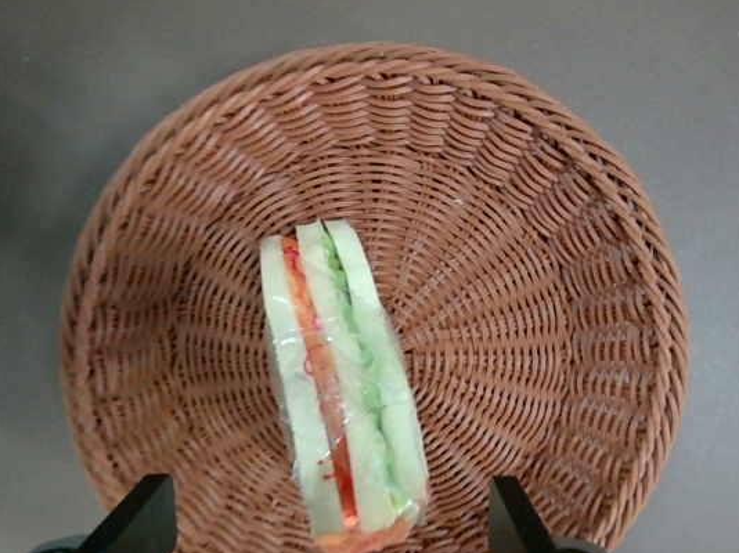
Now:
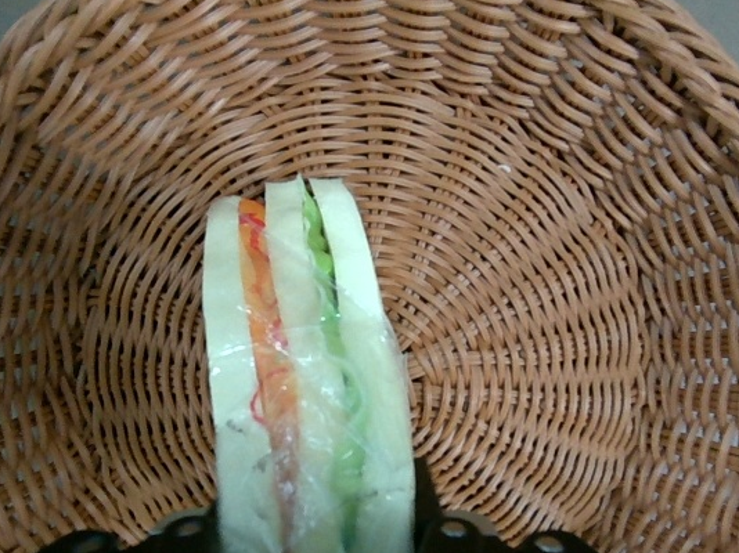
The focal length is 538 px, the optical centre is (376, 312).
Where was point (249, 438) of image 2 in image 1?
[301, 386]
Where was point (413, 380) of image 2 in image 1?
[404, 352]
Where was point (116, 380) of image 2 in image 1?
[201, 366]
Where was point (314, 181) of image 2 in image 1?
[328, 222]
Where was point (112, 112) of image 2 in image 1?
[194, 187]
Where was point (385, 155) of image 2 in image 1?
[375, 199]
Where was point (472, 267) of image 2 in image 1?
[439, 271]
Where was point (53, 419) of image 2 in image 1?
[161, 393]
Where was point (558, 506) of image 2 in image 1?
[515, 435]
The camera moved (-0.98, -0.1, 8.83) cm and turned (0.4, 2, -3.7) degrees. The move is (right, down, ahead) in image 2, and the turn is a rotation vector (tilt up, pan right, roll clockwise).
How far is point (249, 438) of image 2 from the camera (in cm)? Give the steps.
In image 1: (301, 386)
Lens distortion: small
Corrected for the turn = (301, 386) rotated by (-0.4, -2, 3.7) degrees = (277, 385)
Shift in y = 385 - 438 = -53 px
Pixels from centre = 385 - 312 = 73 px
Depth = (focal length * move down - pixels from centre * move ahead) / shift = (538 * (-0.1) - 73 * 8.83) / (-53) = (-53.8 - 644.59) / (-53) = -698.39 / (-53) = 13.2 cm
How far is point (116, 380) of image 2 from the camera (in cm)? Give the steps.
In image 1: (201, 366)
Lens distortion: small
Corrected for the turn = (201, 366) rotated by (-0.4, -2, 3.7) degrees = (177, 358)
Shift in x = 177 - 116 = 61 px
Pixels from centre = 177 - 376 = -199 px
Depth = (focal length * move right - pixels from centre * move ahead) / shift = (538 * (-0.98) - (-199) * 8.83) / 61 = (-527.24 - (-1757.17)) / 61 = 1229.93 / 61 = 20.2 cm
